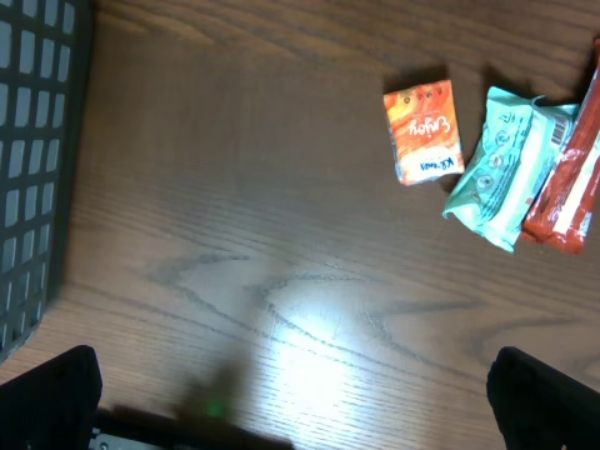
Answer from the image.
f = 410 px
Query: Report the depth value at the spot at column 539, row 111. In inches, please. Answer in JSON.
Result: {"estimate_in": 12.0}
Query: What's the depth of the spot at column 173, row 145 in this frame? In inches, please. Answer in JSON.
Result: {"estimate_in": 14.6}
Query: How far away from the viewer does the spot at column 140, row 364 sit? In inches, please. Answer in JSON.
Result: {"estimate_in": 16.4}
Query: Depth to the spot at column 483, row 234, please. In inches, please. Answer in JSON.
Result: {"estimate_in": 13.6}
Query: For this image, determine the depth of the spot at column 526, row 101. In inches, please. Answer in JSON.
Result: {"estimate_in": 12.0}
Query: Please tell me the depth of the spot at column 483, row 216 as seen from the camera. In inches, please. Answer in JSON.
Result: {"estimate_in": 13.0}
